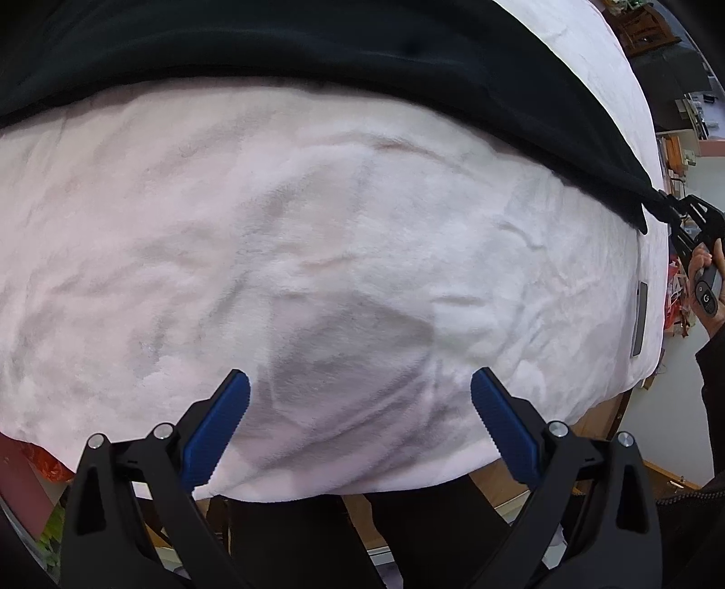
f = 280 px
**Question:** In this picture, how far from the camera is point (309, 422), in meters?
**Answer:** Depth: 0.137 meters.

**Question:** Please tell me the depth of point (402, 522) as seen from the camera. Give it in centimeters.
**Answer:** Close to 24.1 centimeters.

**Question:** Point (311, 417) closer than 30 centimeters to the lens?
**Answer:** yep

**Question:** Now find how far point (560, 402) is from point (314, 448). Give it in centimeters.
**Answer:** Just about 25.4 centimeters.

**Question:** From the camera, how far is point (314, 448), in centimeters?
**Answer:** Depth: 14.2 centimeters.

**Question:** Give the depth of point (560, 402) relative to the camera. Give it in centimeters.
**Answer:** Roughly 22.5 centimeters.

